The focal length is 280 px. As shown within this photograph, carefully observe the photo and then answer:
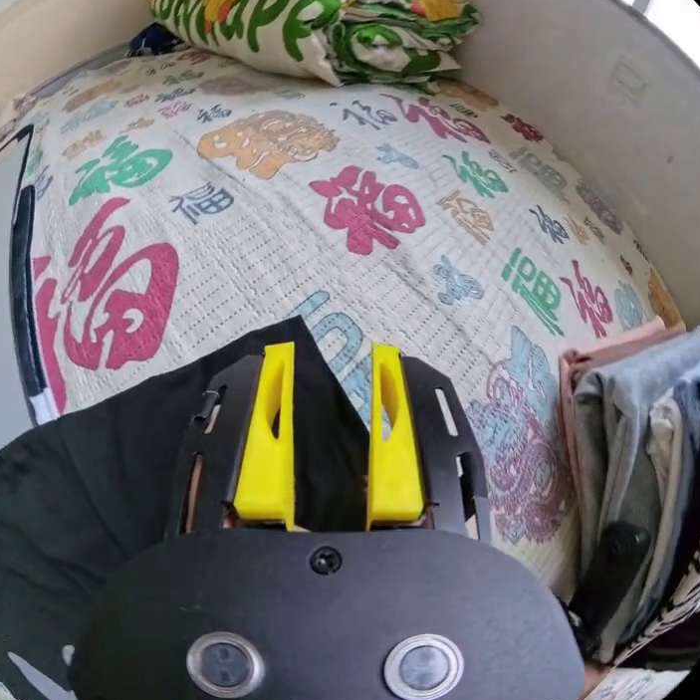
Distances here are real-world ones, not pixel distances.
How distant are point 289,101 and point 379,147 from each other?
243mm

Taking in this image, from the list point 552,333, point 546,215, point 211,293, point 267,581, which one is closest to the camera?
point 267,581

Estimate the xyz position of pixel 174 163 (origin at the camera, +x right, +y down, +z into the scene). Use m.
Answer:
(-0.251, -0.269, 0.298)

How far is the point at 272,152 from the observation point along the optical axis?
0.34 meters

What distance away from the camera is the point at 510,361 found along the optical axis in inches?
11.18

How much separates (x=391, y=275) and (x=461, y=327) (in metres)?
0.09

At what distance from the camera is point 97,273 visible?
0.22 m

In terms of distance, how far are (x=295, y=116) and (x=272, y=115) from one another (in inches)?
1.70

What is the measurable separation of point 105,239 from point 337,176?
31.1 cm

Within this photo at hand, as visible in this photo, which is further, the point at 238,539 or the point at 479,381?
the point at 479,381

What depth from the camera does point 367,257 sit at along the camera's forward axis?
0.956 feet

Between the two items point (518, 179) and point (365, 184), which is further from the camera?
point (518, 179)

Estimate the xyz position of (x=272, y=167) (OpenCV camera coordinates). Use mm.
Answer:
(-104, -248, 322)

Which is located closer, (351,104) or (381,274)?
(381,274)

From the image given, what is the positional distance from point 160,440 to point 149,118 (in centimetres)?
60.1

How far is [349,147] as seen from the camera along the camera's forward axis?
0.37 meters

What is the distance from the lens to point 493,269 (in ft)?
1.09

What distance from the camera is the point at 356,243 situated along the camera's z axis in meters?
0.30

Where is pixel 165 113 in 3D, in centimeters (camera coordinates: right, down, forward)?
(-36.3, -47.3, 35.2)

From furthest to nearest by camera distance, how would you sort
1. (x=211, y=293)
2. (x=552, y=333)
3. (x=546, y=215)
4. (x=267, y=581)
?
(x=546, y=215) → (x=552, y=333) → (x=211, y=293) → (x=267, y=581)

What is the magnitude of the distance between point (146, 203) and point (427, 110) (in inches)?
25.89

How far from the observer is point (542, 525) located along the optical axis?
22.4 centimetres

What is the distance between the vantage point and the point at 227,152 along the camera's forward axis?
323 millimetres
